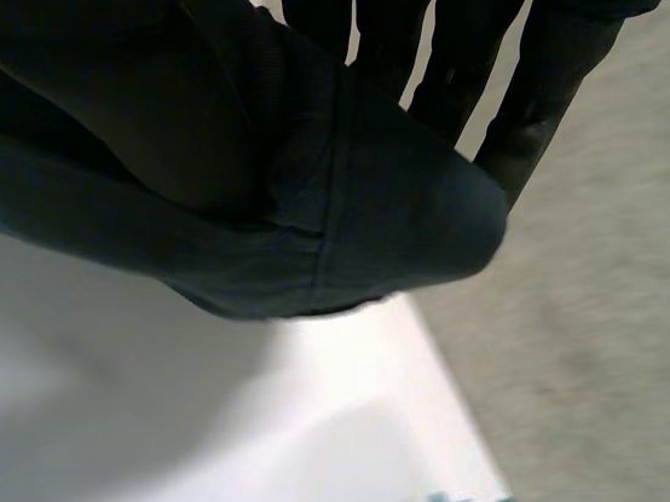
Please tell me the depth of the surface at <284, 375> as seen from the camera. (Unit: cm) Depth: 35.9 centimeters.
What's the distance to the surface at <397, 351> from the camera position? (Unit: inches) It's roughly 21.8 inches from the lens.
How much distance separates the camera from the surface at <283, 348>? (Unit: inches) It's about 14.7 inches away.
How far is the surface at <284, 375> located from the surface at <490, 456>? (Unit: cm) My estimate is 40.8 centimeters.
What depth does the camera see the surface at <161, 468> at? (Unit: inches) Close to 9.4 inches.
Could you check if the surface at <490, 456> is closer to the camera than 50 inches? yes
